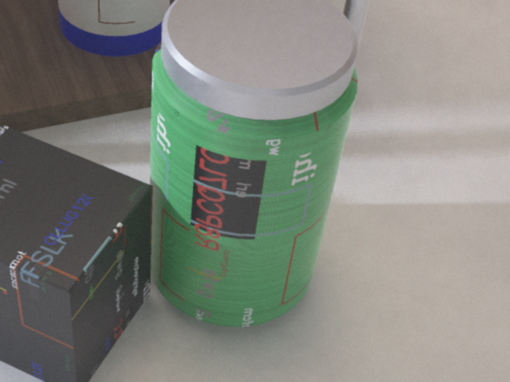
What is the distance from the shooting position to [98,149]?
0.495 meters

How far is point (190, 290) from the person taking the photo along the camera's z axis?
40.2 centimetres

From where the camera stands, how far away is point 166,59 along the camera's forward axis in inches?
13.18

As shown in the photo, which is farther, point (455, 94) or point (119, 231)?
point (455, 94)

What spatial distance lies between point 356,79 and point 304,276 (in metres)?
0.102

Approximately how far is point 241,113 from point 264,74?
1.6 cm

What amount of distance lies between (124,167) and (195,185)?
0.142 m

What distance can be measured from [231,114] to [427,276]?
0.579 feet

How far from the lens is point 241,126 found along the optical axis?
1.076 ft

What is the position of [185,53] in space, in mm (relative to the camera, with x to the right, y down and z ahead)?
(-26, -51, 327)

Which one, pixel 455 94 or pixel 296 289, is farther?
pixel 455 94

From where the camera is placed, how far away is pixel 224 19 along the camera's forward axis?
344mm

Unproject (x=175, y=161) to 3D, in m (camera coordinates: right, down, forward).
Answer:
(-0.032, -0.012, 0.354)

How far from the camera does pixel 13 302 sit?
355 millimetres

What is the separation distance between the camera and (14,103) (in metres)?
0.492

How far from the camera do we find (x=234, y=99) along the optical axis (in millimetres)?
320

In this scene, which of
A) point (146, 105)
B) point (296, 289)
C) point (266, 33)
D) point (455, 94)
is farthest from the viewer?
point (455, 94)

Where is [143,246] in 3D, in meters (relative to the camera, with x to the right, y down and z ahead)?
(-0.049, 0.024, 0.392)

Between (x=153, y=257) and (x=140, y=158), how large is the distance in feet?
0.304

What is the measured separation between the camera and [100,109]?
0.509 metres

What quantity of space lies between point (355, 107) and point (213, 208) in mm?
209

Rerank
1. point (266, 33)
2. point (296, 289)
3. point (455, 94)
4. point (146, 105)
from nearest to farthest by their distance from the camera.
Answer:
1. point (266, 33)
2. point (296, 289)
3. point (146, 105)
4. point (455, 94)

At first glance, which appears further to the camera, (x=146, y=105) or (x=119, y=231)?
(x=146, y=105)
